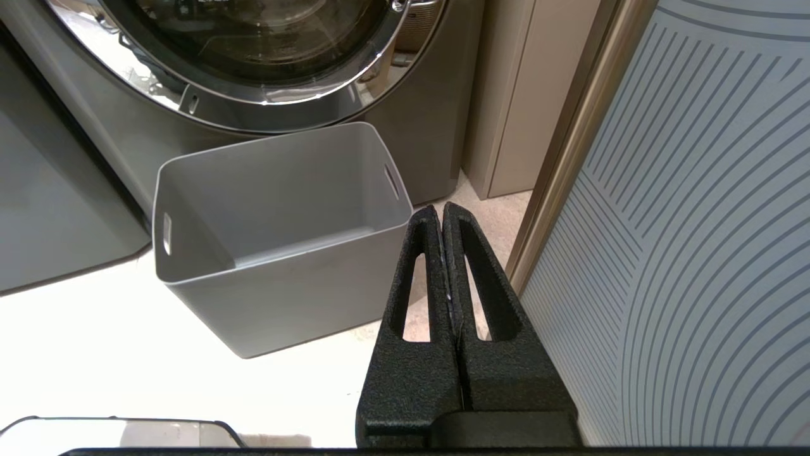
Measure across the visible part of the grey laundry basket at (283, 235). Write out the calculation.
Physical size ≈ 36.5 cm
Edge pixels: (262, 139), (306, 340)
Size in pixels = √((306 - 262)² + (340 - 139)²) = 206 px
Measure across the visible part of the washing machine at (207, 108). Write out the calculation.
Physical size ≈ 65.8 cm
Edge pixels: (67, 108), (467, 108)
Size in pixels = 467 - 67 = 400 px
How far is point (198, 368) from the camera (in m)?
0.74
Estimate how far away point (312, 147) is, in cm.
72.7
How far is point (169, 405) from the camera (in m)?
0.70
